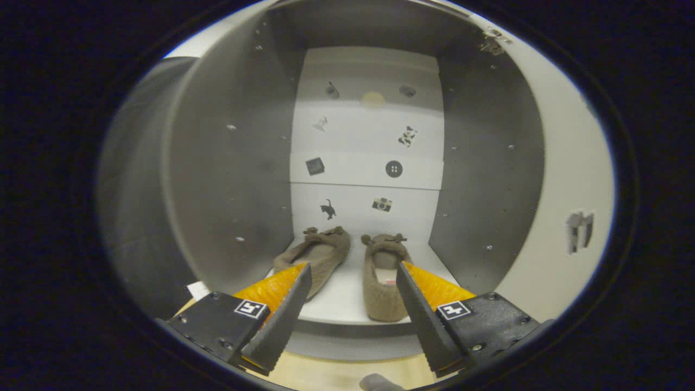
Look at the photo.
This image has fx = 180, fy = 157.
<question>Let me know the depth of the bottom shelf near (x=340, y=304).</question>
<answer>From the viewpoint of this photo, the bottom shelf near (x=340, y=304) is 19.4 cm away.</answer>
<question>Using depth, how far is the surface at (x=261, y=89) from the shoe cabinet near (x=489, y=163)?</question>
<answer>Measured point to point, the surface at (x=261, y=89) and the shoe cabinet near (x=489, y=163) are 37.4 cm apart.</answer>
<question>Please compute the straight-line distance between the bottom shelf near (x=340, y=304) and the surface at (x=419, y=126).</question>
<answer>The actual distance between the bottom shelf near (x=340, y=304) and the surface at (x=419, y=126) is close to 42.2 cm.</answer>
